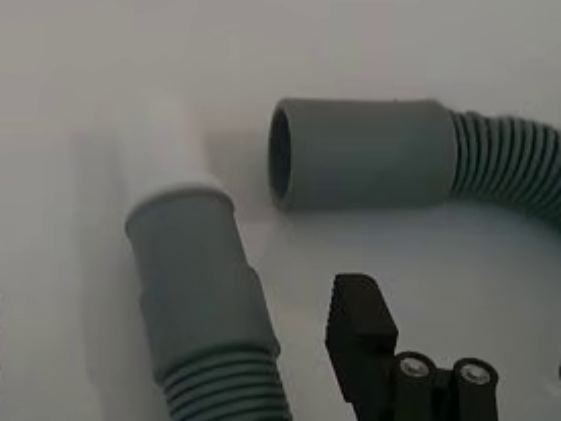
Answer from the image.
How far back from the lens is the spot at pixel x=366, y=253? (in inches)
about 9.0 in

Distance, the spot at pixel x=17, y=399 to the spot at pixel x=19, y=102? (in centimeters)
about 9.0 cm

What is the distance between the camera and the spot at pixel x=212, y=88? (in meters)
about 0.241 m

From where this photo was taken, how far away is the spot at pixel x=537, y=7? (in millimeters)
about 302 mm

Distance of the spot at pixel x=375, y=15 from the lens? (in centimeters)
about 27.3 cm

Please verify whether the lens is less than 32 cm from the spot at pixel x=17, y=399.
yes

